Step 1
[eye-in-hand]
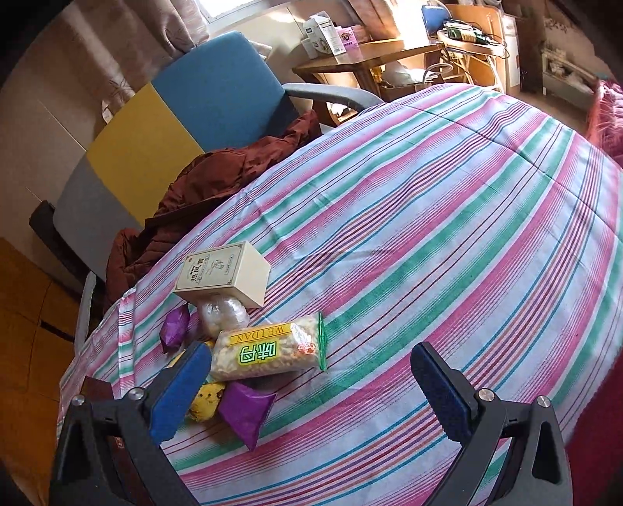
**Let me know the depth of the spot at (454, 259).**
7.3 inches

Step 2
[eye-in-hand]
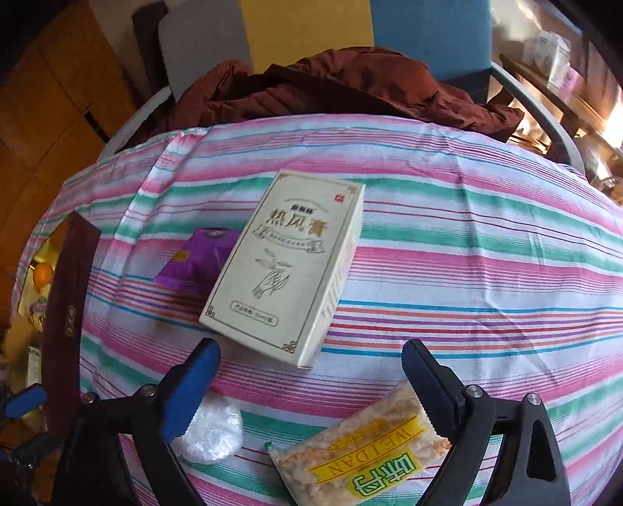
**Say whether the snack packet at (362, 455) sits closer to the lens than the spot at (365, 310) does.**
yes

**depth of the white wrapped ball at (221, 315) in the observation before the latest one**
8.3 inches

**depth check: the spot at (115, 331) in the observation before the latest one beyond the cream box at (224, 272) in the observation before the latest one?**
yes

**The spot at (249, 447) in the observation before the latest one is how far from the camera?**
5.8 inches

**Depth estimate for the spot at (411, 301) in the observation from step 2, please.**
5.4 inches

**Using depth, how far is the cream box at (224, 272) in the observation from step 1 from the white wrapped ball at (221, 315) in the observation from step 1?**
1.6 inches

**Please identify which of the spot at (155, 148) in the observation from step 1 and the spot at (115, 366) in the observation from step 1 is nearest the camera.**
the spot at (115, 366) in the observation from step 1

